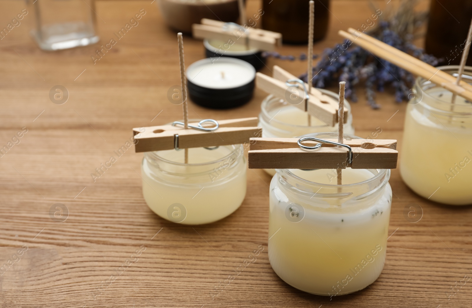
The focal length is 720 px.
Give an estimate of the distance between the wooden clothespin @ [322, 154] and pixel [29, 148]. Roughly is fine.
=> about 9 in
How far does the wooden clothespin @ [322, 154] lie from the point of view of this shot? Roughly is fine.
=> about 14 in
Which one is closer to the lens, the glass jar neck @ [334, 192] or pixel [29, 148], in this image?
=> the glass jar neck @ [334, 192]
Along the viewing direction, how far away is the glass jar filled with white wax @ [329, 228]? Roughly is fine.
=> about 13 in
